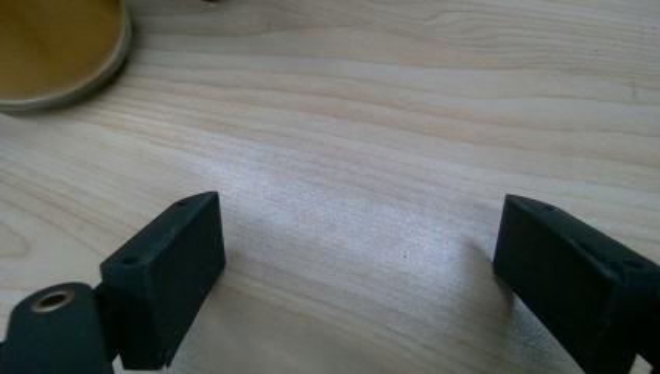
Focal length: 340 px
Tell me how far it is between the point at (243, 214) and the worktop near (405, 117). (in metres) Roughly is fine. 0.06 metres
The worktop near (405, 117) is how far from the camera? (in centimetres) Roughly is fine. 11 centimetres
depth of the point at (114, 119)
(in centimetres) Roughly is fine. 11 centimetres
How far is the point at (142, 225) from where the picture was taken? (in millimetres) 90 millimetres
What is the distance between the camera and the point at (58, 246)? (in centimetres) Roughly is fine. 9 centimetres
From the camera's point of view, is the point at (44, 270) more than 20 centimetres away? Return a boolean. False
